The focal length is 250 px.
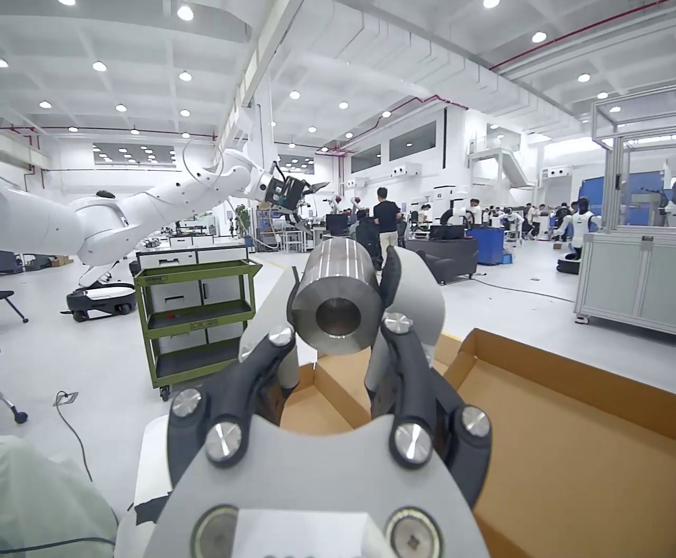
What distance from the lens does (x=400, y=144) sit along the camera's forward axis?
6.893 metres

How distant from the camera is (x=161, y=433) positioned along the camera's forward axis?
0.535 metres

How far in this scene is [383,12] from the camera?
341.3 centimetres

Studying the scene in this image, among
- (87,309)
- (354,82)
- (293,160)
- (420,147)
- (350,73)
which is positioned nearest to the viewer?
(87,309)

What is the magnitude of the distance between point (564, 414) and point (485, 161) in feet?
23.053

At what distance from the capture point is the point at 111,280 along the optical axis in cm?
315.2

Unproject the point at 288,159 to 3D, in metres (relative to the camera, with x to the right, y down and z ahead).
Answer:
(-1.229, -3.135, 7.276)

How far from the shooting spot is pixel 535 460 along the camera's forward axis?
11.78 inches

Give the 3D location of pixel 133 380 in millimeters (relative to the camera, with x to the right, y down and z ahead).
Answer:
(-1316, 754, 1625)

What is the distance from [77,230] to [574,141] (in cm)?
800.4

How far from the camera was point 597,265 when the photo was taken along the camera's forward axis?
210.4 cm

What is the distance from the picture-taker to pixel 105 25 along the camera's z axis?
124.61 inches

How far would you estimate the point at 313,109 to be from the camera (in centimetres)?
605.3

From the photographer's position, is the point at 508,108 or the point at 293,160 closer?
the point at 508,108

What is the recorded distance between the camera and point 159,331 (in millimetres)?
1408

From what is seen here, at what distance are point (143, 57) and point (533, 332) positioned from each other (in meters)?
6.755

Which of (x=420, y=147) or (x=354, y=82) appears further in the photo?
(x=420, y=147)

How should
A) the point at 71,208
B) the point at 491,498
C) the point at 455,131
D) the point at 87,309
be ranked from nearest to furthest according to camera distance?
1. the point at 491,498
2. the point at 71,208
3. the point at 87,309
4. the point at 455,131

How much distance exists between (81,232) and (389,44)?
4.813 metres

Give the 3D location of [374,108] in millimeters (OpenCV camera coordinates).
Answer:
(1055, -3834, 5945)

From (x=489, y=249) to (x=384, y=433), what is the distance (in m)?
5.148

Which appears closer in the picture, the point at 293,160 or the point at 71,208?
the point at 71,208

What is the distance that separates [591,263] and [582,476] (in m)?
2.821
